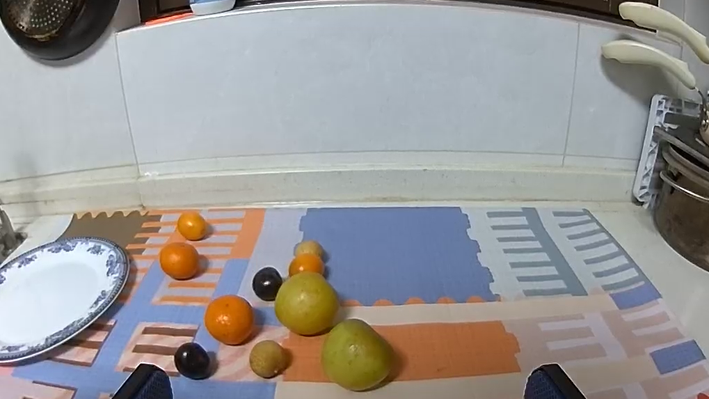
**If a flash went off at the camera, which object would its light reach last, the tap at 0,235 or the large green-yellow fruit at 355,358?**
the tap

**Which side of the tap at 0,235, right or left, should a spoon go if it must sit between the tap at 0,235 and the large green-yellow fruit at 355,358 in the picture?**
right

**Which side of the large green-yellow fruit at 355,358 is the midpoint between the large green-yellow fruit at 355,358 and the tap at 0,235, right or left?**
left

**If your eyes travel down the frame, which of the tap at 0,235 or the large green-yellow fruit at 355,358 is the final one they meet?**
the large green-yellow fruit

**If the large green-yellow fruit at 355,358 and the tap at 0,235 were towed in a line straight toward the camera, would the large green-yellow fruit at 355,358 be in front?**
yes

